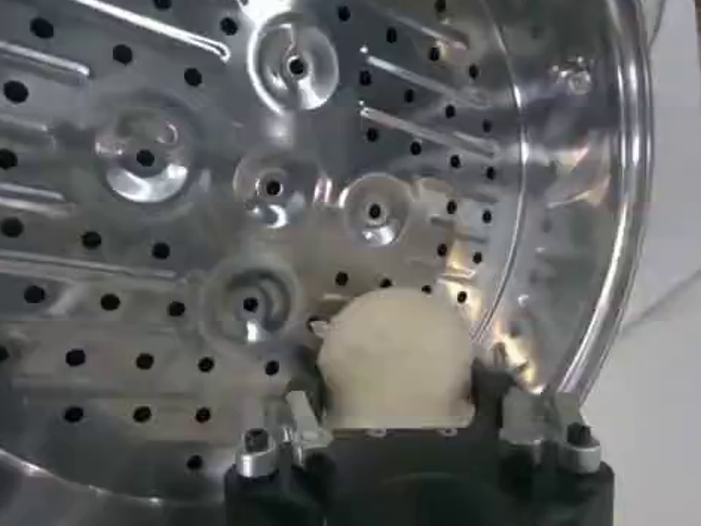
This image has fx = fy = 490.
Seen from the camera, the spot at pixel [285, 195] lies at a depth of 21.5 cm.
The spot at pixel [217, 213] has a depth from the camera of 20.4 cm.
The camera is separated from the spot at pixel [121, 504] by 19.8 cm.
